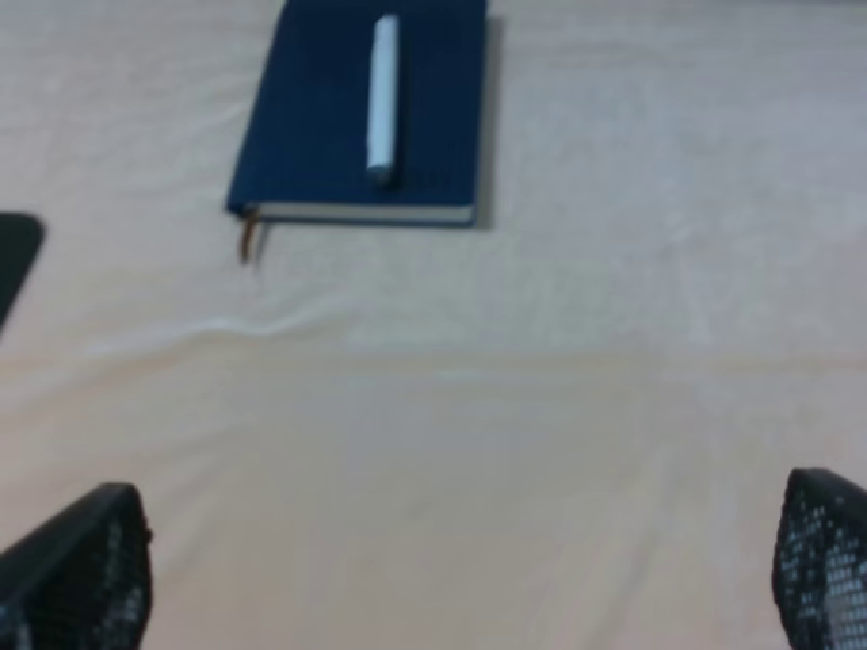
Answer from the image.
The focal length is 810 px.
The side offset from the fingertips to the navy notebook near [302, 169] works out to 0.084 m left.
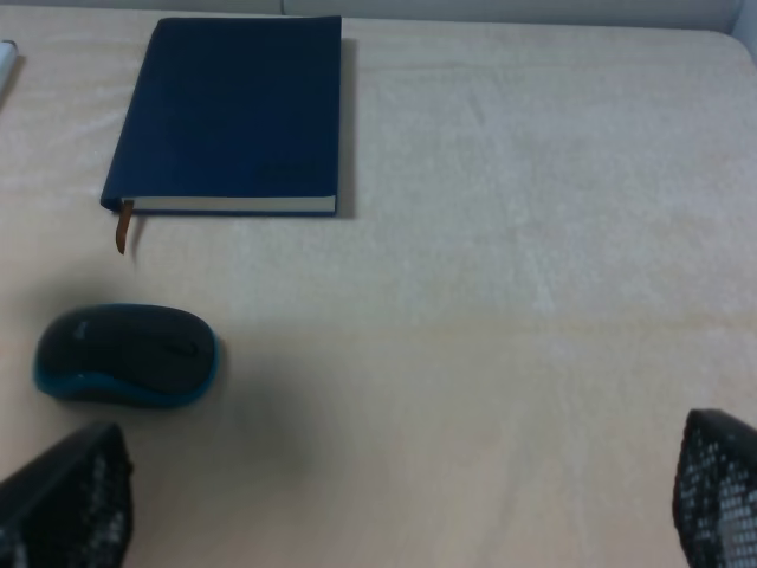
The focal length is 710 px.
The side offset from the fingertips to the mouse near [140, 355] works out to 0.127 m left.
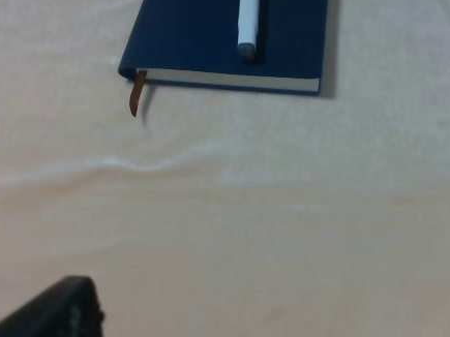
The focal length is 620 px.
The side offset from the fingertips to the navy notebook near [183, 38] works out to 0.111 m left.
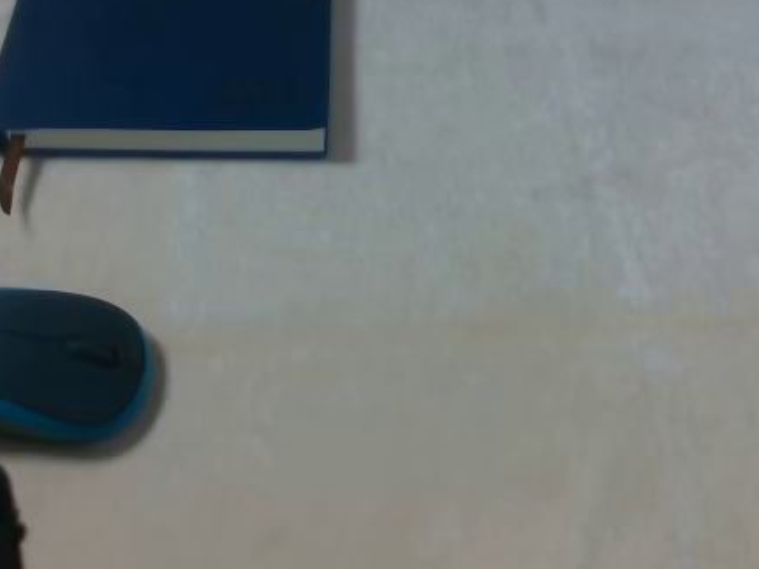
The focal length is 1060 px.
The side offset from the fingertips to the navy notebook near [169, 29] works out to 0.109 m left.
